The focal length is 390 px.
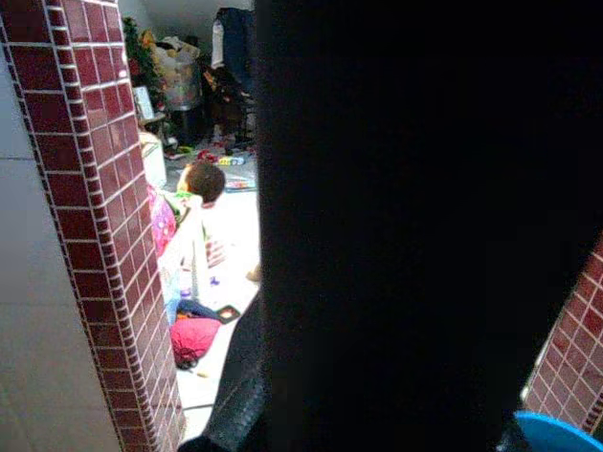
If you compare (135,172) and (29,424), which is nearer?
(135,172)

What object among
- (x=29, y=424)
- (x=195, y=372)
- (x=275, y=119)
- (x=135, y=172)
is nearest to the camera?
(x=275, y=119)

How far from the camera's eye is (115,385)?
2.145 ft

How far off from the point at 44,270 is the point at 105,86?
0.276m

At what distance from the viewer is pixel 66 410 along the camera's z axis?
2.319ft

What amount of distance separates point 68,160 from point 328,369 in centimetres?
50.1

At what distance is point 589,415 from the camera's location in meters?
0.752

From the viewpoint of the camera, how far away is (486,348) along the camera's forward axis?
0.209ft

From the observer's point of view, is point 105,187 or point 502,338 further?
point 105,187

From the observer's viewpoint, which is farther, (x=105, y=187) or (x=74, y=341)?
(x=74, y=341)

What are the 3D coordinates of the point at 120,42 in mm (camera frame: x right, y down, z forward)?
(-253, -257, 540)

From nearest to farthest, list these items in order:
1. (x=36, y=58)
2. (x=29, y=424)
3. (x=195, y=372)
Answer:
1. (x=36, y=58)
2. (x=29, y=424)
3. (x=195, y=372)

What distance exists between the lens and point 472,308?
60mm

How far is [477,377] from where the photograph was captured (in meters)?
0.067

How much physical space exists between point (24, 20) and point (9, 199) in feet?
0.746

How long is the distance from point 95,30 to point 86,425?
26.54 inches

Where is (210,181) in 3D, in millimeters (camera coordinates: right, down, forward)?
(-322, -160, 1375)

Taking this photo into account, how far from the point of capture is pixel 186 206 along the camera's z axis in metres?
1.108

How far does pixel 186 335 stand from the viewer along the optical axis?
1.110 metres

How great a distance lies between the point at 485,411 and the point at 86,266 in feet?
1.881

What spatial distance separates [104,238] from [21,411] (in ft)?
1.459

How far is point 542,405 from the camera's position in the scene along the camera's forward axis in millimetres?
879

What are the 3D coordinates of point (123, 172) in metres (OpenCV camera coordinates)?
(-0.257, -0.078, 0.563)
